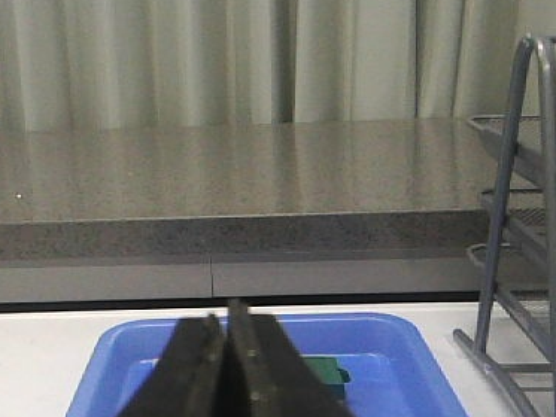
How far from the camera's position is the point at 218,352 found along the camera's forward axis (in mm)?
106

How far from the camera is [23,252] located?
2.404 ft

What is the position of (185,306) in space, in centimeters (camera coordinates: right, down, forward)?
(-9.7, 10.2, 76.1)

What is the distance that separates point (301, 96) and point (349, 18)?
153 mm

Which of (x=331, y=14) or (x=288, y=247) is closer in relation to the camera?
(x=288, y=247)

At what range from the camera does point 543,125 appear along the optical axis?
17.87 inches

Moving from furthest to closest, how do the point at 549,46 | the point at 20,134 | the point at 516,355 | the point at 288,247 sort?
the point at 20,134 > the point at 288,247 > the point at 516,355 > the point at 549,46

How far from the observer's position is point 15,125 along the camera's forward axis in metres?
1.30

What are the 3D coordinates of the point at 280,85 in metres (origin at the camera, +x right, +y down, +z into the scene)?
(0.005, -0.219, 1.299)

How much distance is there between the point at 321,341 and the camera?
0.64m

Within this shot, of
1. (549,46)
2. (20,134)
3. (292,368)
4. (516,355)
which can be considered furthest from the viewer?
(20,134)

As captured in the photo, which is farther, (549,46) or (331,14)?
(331,14)

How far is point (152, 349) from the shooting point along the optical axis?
630 mm

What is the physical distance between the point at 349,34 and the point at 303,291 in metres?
0.64

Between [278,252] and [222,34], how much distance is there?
65.0 cm

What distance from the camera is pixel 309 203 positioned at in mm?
769

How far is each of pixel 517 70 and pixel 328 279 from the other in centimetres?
32.6

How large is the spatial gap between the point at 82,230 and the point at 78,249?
0.02m

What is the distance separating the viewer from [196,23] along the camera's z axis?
4.051 feet

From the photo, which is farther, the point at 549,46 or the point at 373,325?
the point at 373,325

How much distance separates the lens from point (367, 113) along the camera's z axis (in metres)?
1.30

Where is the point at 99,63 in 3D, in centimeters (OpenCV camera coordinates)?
(-31.4, -25.5, 126.2)

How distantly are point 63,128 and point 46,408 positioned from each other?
2.753ft
